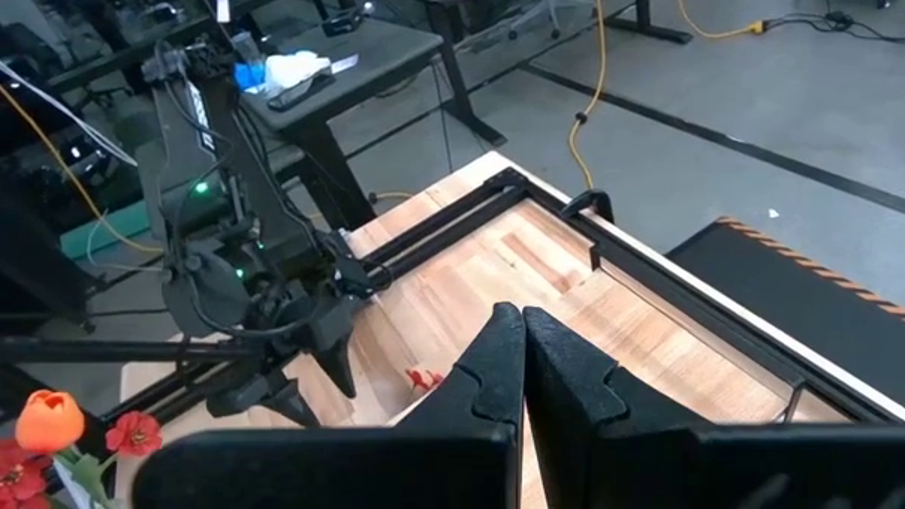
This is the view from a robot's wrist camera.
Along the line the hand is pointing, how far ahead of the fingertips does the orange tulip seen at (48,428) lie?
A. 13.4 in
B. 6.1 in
B

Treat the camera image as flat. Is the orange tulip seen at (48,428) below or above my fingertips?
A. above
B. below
B

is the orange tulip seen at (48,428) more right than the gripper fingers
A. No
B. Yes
A

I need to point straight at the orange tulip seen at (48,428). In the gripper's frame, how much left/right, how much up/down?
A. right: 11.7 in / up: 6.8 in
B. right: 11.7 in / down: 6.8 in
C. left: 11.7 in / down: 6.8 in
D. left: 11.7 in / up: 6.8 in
C

